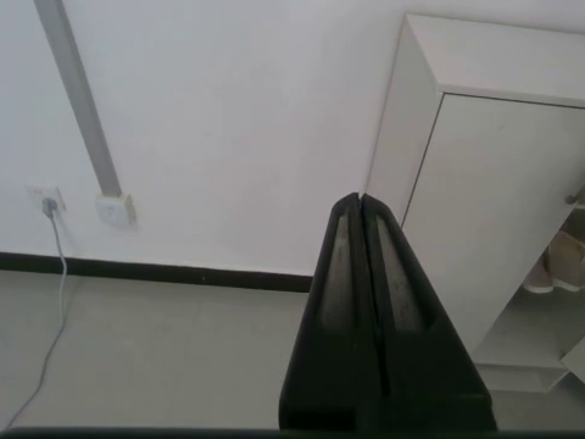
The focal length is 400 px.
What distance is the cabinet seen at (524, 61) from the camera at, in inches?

19.9

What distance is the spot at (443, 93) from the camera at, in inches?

17.4

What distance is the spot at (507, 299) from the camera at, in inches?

28.0

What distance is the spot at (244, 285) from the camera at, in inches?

46.0

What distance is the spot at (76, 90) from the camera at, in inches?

30.7

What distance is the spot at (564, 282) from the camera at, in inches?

30.3

